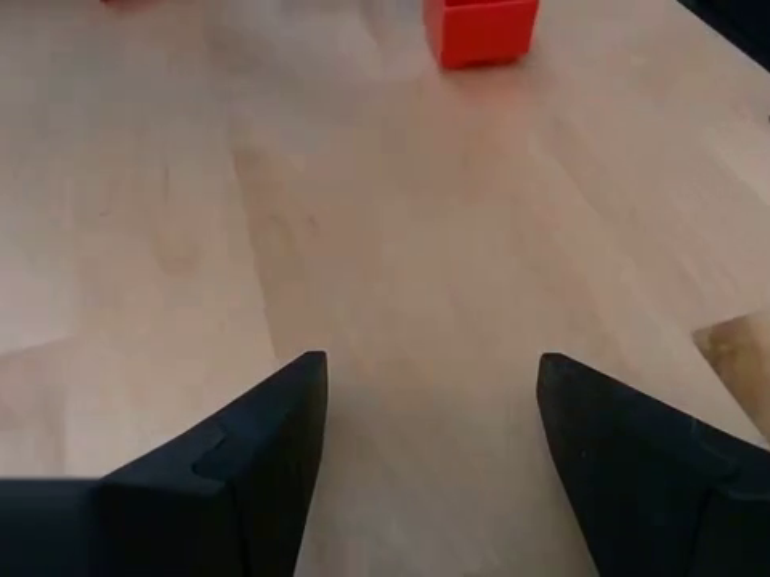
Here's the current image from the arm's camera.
Per the wrist feed, pointing the jaws at the red block needs a move up.
The approach-axis offset between the TCP and the red block is 0.094 meters.
